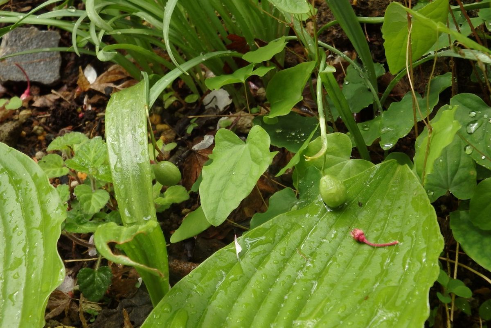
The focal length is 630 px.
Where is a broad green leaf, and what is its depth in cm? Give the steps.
Position in the image: (133, 188)
Edge pixels: (123, 90), (153, 302)
Size in pixels = √((153 - 123)² + (302 - 90)²) = 214 px
Actual size ≈ 10.2 cm
Depth = focal length × actual size / size in pixels = 630 × 10.2 / 214 = 30.0 cm
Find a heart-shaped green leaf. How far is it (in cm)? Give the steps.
Position in the image: (233, 171)
Edge pixels: (206, 217), (259, 126)
Size in pixels = √((259 - 206)² + (217 - 126)²) = 105 px
Actual size ≈ 5.1 cm
Depth = focal length × actual size / size in pixels = 630 × 5.1 / 105 = 30.6 cm
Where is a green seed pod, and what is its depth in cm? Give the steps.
Position in the image: (332, 190)
Edge pixels: (324, 175), (339, 205)
Size in pixels = √((339 - 324)² + (205 - 175)²) = 34 px
Actual size ≈ 1.5 cm
Depth = focal length × actual size / size in pixels = 630 × 1.5 / 34 = 27.8 cm
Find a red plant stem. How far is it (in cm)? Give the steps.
Position in the image: (363, 239)
Edge pixels: (350, 232), (398, 243)
Size in pixels = √((398 - 350)² + (243 - 232)²) = 49 px
Actual size ≈ 2.2 cm
Depth = focal length × actual size / size in pixels = 630 × 2.2 / 49 = 28.3 cm
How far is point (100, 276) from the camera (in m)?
0.353
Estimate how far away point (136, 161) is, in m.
0.304
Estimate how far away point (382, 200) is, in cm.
29.5
